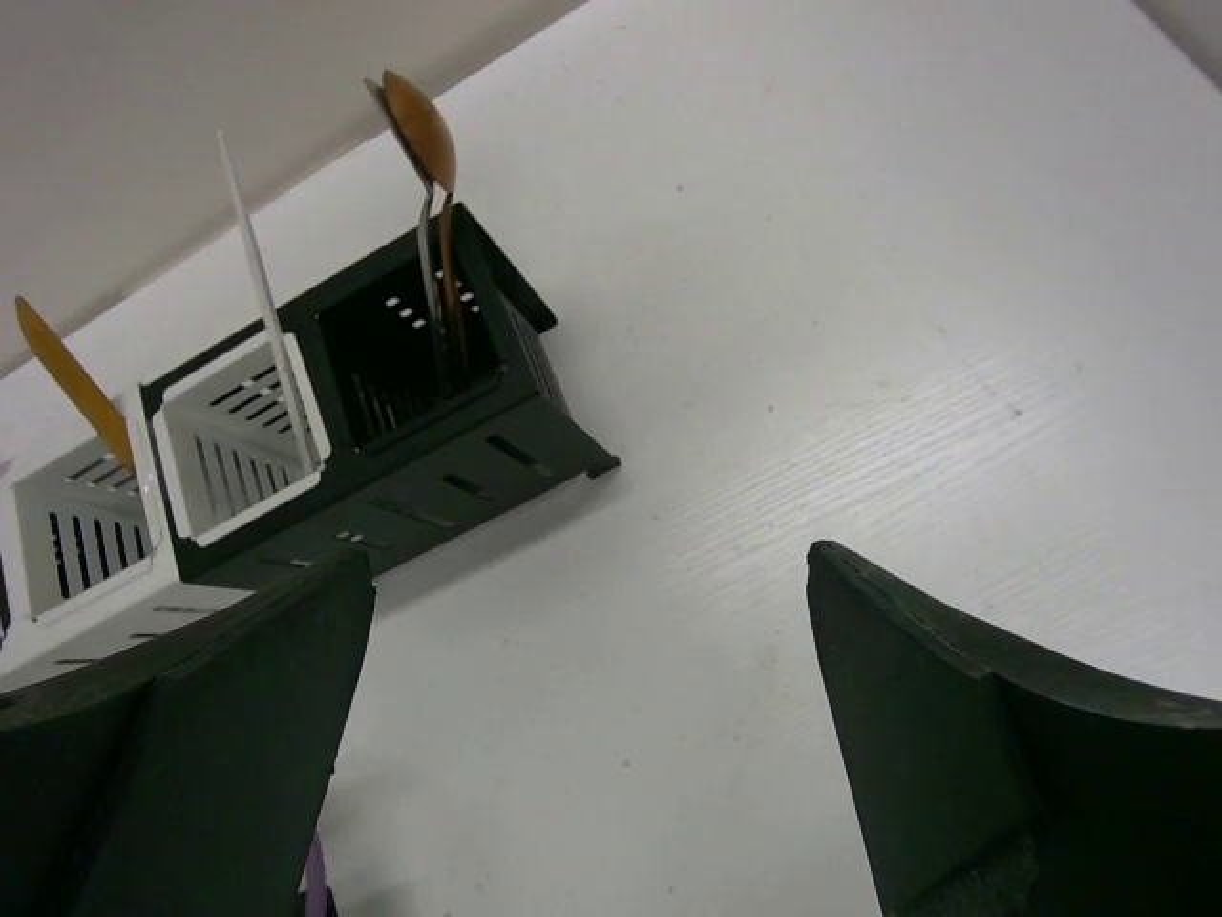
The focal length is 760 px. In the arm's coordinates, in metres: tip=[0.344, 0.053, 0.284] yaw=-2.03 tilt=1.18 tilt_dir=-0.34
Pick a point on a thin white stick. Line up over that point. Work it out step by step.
Thin white stick: pixel (231, 172)
Spot straight below the gripper: (752, 640)
Error right in the image ≈ -0.174 m
Error up in the image ≈ 0.177 m
Image right, in the arm's axes = (cos(yaw), sin(yaw)) = (cos(-2.03), sin(-2.03)) = (-0.443, -0.896)
Image up, in the arm's axes = (-sin(yaw), cos(yaw)) = (0.896, -0.443)
Move = error right × image right + error up × image up = -0.174 × (-0.443, -0.896) + 0.177 × (0.896, -0.443) = (0.236, 0.077) m
New position = tip + move = (0.344, 0.053) + (0.236, 0.077) = (0.580, 0.130) m
Length of the move = √(0.236² + 0.077²) = 0.248 m
Lined up to begin with (within 0.02 m)? 0.248 ≥ 0.02, so no
